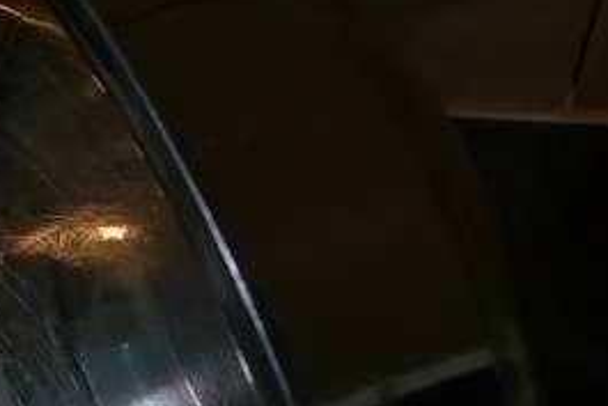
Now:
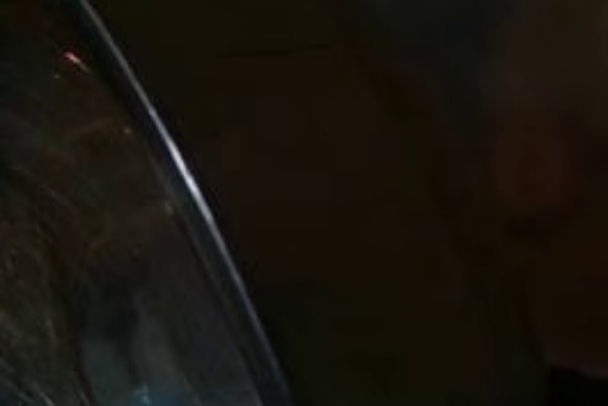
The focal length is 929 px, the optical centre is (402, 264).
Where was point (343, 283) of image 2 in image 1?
on the gripper
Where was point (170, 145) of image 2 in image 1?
on the gripper
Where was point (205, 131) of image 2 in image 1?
on the gripper
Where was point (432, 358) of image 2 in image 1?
on the gripper
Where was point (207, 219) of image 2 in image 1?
on the gripper
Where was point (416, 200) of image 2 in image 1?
on the gripper
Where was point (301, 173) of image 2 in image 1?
on the gripper
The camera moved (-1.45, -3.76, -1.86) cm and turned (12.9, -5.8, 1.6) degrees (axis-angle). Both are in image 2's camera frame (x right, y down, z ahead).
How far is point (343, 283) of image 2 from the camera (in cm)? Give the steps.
Same point in image 1: it moves with the camera, so can't triangulate
Estimated depth ≈ 6.5 cm
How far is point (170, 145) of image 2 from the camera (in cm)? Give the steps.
Same point in image 1: it moves with the camera, so can't triangulate
Estimated depth ≈ 5.8 cm
